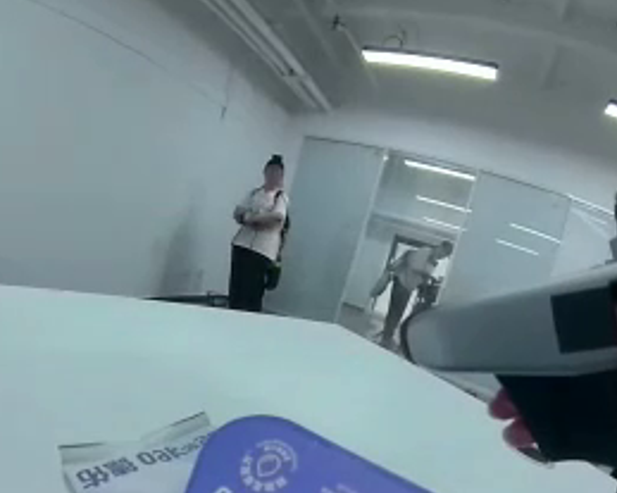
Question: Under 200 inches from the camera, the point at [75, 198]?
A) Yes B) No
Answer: A) Yes

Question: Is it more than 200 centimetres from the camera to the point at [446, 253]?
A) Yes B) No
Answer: A) Yes

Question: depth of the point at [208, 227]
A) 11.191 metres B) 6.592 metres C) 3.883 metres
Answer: C) 3.883 metres

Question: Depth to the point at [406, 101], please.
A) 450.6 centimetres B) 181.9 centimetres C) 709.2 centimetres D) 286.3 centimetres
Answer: A) 450.6 centimetres

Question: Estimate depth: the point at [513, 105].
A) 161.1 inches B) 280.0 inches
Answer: A) 161.1 inches

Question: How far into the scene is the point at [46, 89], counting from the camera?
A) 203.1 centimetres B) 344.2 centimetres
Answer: A) 203.1 centimetres

